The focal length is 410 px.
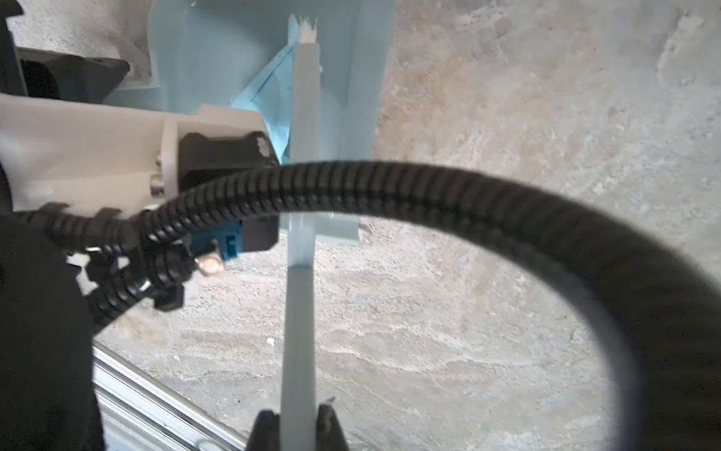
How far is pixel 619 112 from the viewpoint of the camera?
21.1 centimetres

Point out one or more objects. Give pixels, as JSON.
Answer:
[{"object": "brush", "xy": [304, 120]}]

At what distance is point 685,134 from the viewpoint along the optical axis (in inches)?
8.45

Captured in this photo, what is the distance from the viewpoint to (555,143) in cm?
21.9

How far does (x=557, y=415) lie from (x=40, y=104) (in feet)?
1.070

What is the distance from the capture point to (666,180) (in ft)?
0.737

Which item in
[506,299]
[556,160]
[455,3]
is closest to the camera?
[455,3]

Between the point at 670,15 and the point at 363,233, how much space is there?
16.1 cm

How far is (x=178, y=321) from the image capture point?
289 mm

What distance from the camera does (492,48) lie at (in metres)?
0.199

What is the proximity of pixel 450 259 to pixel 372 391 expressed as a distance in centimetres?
11.4

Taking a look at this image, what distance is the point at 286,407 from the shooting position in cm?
8.5

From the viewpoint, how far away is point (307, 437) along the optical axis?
8.1 centimetres

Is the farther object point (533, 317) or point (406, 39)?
point (533, 317)

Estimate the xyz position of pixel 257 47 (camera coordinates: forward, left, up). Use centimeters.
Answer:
(19.5, 5.2, 8.3)

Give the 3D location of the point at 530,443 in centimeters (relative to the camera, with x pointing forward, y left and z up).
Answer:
(31.5, -11.0, -13.7)

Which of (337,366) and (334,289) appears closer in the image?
(334,289)

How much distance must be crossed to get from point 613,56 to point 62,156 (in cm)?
22.2
